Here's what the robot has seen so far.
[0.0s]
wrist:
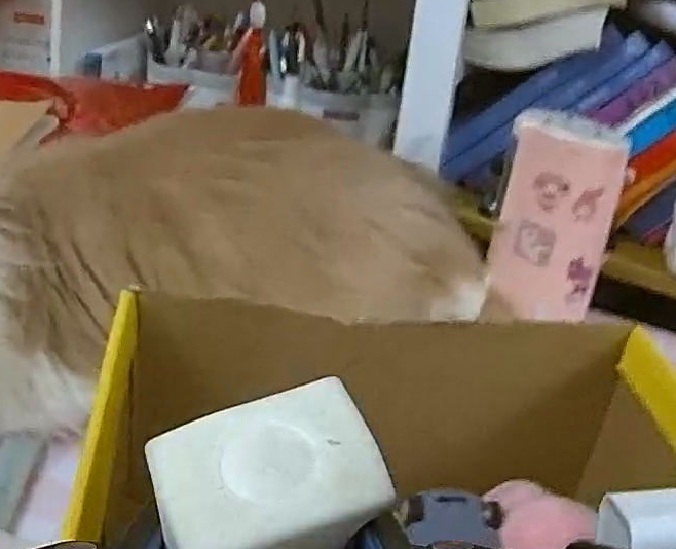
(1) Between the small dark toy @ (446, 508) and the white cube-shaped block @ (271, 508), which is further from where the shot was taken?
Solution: The small dark toy.
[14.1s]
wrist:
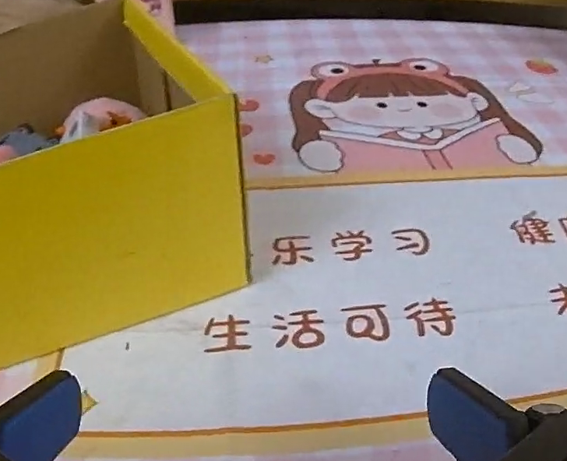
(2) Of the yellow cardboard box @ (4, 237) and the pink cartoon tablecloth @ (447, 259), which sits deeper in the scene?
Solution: The pink cartoon tablecloth.
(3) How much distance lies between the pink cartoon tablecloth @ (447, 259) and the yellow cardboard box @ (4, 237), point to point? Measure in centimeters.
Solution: 24.4 cm.
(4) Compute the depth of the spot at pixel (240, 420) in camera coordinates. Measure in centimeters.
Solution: 25.6 cm.
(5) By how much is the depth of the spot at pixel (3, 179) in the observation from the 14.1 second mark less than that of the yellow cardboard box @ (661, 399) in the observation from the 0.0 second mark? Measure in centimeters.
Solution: 9.2 cm.
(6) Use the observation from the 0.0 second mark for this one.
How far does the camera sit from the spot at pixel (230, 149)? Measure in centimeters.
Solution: 50.5 cm.
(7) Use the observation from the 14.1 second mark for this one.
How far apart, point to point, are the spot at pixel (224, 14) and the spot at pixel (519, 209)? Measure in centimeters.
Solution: 50.5 cm.
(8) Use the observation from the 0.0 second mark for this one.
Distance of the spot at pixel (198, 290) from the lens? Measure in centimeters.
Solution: 43.1 cm.
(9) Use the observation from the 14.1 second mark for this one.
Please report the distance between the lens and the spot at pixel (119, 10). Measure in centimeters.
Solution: 39.8 cm.
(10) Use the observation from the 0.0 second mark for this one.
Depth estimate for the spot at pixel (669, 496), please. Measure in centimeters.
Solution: 16.9 cm.
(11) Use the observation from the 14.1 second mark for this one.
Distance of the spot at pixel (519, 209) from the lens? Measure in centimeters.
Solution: 37.5 cm.
